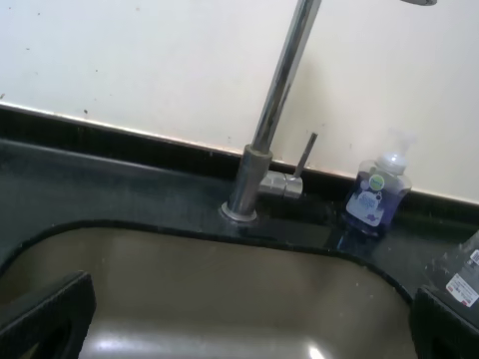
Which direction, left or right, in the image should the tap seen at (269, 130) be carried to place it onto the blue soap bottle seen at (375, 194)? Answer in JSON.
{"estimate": "right"}
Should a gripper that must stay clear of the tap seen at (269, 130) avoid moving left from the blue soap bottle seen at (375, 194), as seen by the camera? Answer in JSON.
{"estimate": "yes"}
